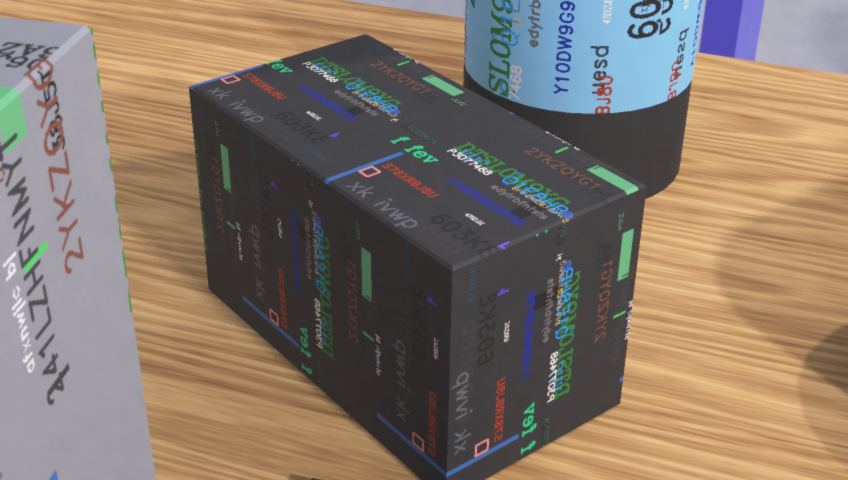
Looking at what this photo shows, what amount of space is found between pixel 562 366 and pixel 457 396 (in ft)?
0.127

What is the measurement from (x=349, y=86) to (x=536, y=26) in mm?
87

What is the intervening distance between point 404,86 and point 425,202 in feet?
0.227

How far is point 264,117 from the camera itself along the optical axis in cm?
36.1

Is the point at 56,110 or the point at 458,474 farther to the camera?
the point at 458,474

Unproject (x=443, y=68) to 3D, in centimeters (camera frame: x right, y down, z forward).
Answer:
(0.9, -7.9, 57.2)

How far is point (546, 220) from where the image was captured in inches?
12.40

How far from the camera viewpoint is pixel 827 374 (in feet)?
1.266

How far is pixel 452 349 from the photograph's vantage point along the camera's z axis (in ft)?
1.016

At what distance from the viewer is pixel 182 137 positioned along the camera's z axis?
513 mm

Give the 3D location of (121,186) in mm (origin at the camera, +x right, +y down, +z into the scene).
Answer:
(-116, -20, 478)

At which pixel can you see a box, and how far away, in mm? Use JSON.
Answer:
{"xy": [418, 252], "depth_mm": 306}

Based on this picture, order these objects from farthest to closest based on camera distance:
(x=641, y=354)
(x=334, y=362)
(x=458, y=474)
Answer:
(x=641, y=354) > (x=334, y=362) > (x=458, y=474)

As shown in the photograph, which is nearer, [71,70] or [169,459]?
[71,70]

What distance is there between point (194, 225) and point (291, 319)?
9.5 centimetres

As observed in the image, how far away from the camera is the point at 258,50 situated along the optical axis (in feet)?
1.925

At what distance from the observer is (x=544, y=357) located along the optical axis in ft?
1.103

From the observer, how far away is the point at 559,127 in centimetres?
45.1
